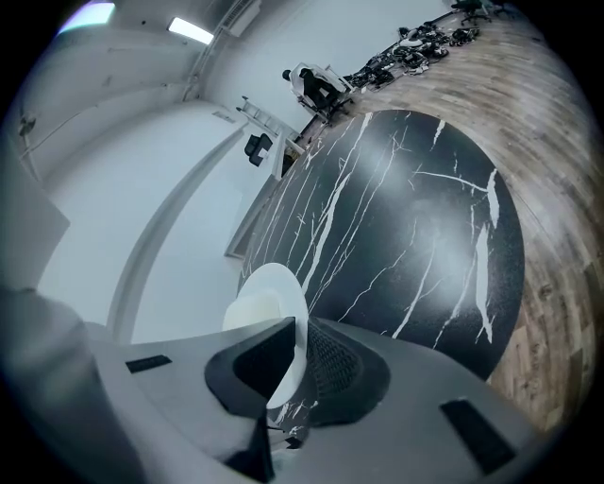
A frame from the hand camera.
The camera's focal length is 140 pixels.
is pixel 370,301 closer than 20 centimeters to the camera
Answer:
yes
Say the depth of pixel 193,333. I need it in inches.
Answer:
32.5 inches
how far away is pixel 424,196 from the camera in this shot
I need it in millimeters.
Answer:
124 millimeters
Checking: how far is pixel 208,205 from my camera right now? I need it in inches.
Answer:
55.4 inches
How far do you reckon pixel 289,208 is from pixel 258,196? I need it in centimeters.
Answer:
46.9 centimeters
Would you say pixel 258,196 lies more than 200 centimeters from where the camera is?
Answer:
no
